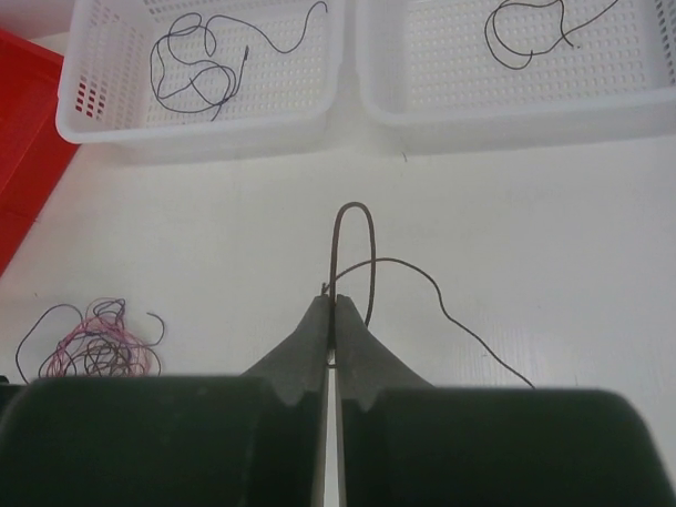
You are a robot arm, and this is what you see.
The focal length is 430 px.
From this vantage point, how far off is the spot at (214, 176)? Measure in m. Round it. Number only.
0.59
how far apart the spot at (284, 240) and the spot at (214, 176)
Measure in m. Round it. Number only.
0.14
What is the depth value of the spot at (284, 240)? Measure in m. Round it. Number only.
0.54
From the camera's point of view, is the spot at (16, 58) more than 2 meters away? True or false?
false
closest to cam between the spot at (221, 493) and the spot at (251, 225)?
spot at (221, 493)
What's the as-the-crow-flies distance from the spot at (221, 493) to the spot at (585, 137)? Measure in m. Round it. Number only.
0.58
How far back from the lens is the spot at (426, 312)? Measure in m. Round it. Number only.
0.49
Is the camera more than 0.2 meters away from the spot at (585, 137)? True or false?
true
